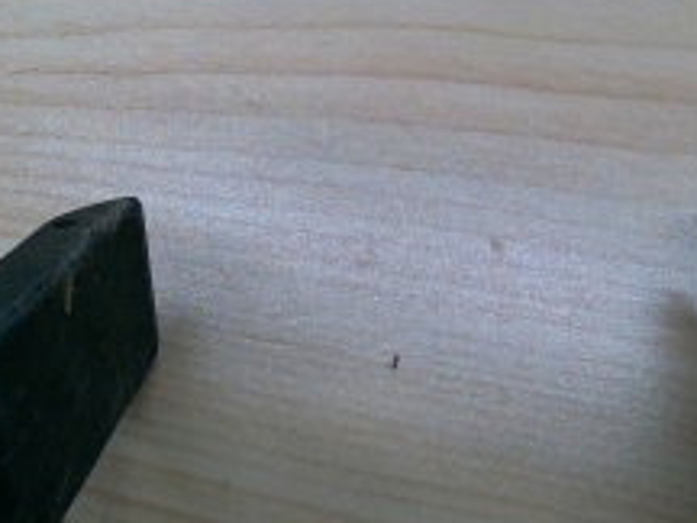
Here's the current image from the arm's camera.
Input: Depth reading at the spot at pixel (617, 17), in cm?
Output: Somewhere near 12.3 cm.
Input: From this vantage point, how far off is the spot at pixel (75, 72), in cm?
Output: 12.2 cm.
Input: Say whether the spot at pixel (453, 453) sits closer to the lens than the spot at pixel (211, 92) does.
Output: yes
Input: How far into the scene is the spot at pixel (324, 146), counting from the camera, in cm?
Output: Roughly 11.4 cm.
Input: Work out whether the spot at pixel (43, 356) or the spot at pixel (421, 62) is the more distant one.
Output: The spot at pixel (421, 62) is further away.
